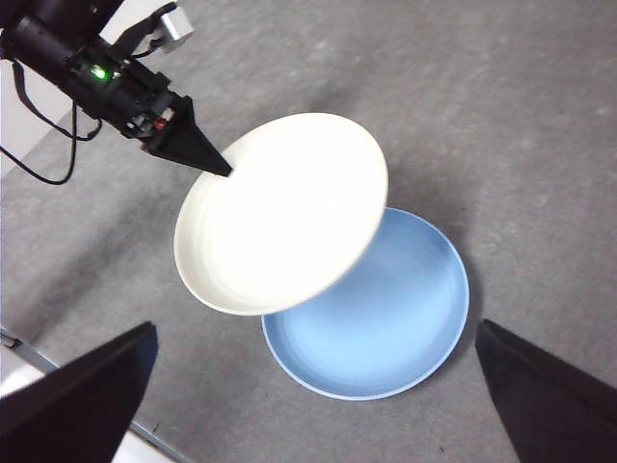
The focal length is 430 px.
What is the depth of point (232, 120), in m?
0.66
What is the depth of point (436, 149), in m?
0.52
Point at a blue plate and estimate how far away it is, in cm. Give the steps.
Location: (373, 335)
Opposite edges: (301, 384), (455, 251)
Size in pixels = √((455 - 301)² + (384 - 251)²) = 203 px
Real size ≈ 18.7 cm
Depth = focal length · real size / size in pixels = 430 · 18.7 / 203 = 39.6 cm
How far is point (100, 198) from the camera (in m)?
0.64
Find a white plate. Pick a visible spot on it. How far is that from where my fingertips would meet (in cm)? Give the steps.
Where the fingertips would meet: pixel (319, 334), depth ≈ 12.3 cm
White plate: pixel (268, 233), depth ≈ 38.5 cm
Ahead = object depth - fingertip depth = 38.5 - 12.3 = 26.2 cm
Right of the fingertips ≈ -4.3 cm
Down from the fingertips ≈ -2.6 cm
Straight-line distance = √(ahead² + right² + down²) = √(26.2² + (-4.3)² + (-2.6)²) = 26.7 cm
